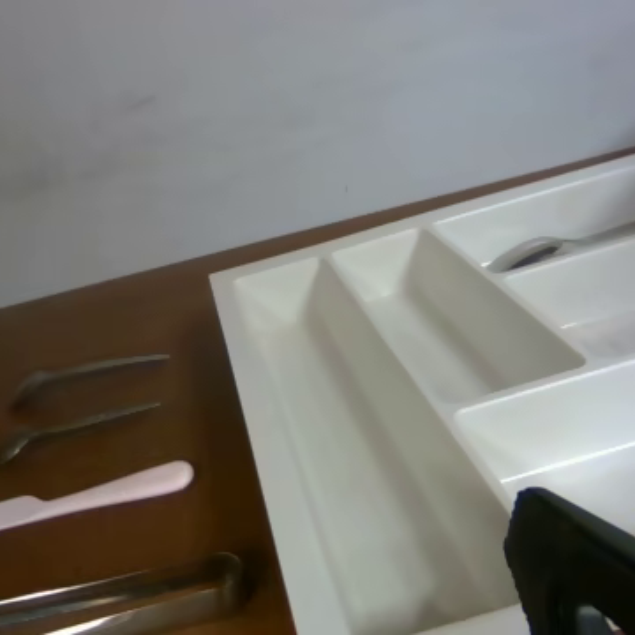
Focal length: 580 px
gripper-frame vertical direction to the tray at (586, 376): down
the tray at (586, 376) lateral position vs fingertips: right: 6.5 inches
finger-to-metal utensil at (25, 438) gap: 14.0 inches
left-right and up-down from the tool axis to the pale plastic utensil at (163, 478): left: 1.8 inches / down: 6.5 inches
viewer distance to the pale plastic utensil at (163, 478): 13.5 inches
